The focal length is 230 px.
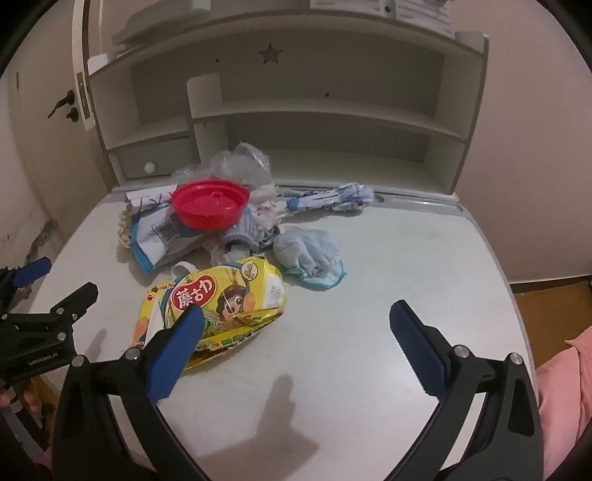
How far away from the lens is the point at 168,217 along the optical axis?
24.2 cm

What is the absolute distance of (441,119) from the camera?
1.163 feet

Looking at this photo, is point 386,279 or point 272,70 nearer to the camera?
point 386,279

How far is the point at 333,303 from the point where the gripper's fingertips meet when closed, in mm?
118

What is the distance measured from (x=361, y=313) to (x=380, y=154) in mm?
400

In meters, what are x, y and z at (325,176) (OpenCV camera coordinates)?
(0.054, -0.126, 0.413)

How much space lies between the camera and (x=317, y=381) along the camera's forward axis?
18.0 cm

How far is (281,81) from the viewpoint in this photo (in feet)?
1.218

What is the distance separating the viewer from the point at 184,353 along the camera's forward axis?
82 millimetres

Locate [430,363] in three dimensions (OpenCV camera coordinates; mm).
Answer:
(51, 45, 66)

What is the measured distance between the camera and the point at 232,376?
181 mm

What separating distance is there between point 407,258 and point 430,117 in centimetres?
33.3

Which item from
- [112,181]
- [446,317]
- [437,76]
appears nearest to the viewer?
[446,317]

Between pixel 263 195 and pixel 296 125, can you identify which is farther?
pixel 296 125

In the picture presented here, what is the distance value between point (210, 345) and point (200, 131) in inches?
14.30

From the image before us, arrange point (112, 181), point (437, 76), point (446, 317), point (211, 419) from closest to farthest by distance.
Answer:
point (211, 419)
point (446, 317)
point (437, 76)
point (112, 181)

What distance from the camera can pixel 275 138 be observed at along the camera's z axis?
478 millimetres

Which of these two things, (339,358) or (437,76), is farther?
(437,76)

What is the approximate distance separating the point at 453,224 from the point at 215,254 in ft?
1.221

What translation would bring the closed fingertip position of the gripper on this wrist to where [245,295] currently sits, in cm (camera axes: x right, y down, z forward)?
(-5.1, 1.4, 8.5)

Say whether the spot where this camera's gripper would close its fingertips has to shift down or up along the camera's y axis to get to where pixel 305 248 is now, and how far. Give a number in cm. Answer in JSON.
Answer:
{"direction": "up", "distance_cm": 3.1}

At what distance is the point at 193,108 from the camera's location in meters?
0.311

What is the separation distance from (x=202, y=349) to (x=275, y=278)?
10.3 cm

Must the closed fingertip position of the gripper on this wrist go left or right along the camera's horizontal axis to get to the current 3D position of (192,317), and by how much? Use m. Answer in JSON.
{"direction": "left", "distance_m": 0.049}

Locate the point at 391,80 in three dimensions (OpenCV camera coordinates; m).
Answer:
(0.189, -0.323, 0.337)

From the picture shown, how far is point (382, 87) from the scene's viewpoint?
35.3cm

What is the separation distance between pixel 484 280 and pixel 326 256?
0.242 m
